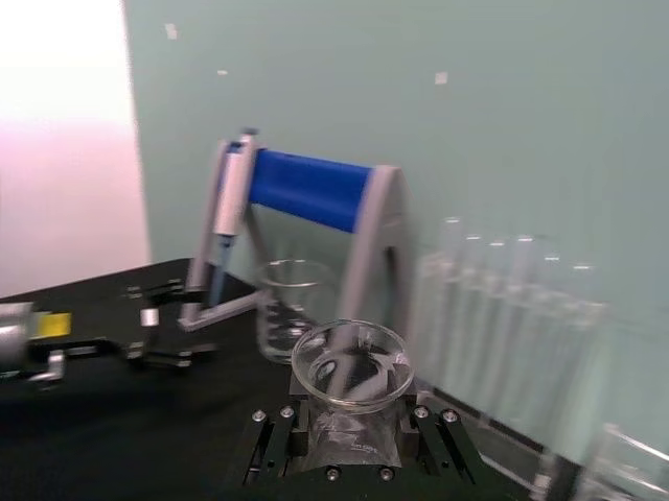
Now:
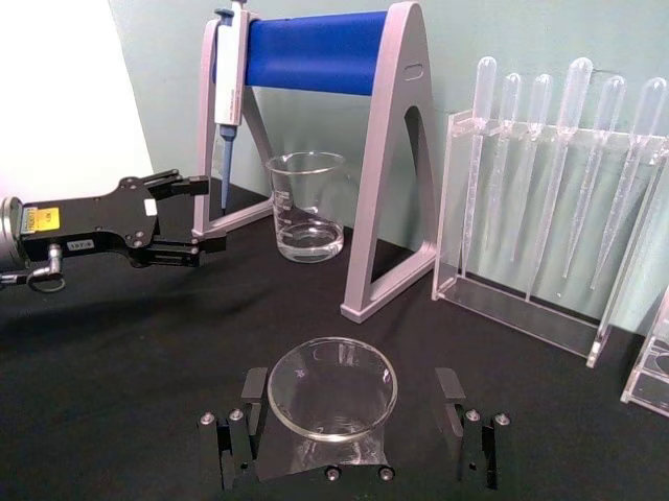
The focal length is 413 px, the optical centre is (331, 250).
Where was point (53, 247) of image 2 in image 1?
[57, 353]
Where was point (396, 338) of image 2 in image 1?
hidden
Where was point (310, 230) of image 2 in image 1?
[292, 330]
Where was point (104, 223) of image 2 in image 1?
[105, 333]
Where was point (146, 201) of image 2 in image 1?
[148, 311]
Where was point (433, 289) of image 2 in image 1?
hidden
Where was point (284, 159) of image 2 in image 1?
[275, 264]
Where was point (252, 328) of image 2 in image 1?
[228, 432]
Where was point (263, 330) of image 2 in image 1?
[239, 435]
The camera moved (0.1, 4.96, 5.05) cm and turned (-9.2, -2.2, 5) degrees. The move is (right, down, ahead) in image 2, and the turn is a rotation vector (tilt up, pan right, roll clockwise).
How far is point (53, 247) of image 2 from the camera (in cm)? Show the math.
In image 1: (57, 353)
Lens distortion: small
Corrected for the turn = (57, 353) rotated by (9.2, 2.2, -5) degrees = (94, 305)
Shift in y = 305 - 247 = 58 px
Pixels from centre = 305 - 250 = 55 px
Depth = (focal length * move down - pixels from centre * move ahead) / shift = (413 * 4.96 - 55 * 5.05) / 58 = (2048.48 - 277.75) / 58 = 1770.73 / 58 = 30.5 cm
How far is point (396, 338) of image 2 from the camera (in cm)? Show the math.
In image 1: hidden, so can't triangulate
Depth ≈ 37.7 cm
